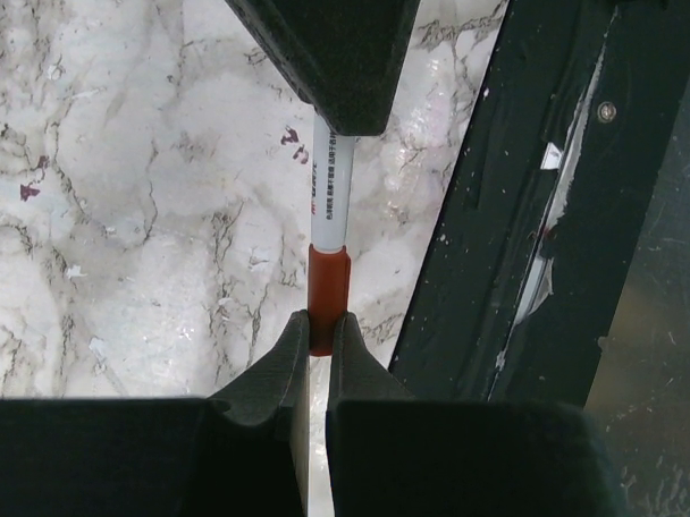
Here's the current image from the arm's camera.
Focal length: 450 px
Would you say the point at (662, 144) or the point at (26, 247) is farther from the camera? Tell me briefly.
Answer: The point at (662, 144) is further away.
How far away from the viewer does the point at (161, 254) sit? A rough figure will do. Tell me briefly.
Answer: The depth is 23 centimeters.
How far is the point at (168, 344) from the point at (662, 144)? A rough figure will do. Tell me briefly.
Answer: Close to 31 centimeters.
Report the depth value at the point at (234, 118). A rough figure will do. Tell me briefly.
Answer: 24 centimeters from the camera.
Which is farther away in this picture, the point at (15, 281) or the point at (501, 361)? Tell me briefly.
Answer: The farther one is the point at (501, 361).
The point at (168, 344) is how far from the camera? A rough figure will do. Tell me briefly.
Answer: It's 24 centimeters away.
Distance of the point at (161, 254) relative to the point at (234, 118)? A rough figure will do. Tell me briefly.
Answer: Just about 8 centimeters.
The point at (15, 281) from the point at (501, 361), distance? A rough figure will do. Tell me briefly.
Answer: Close to 27 centimeters.
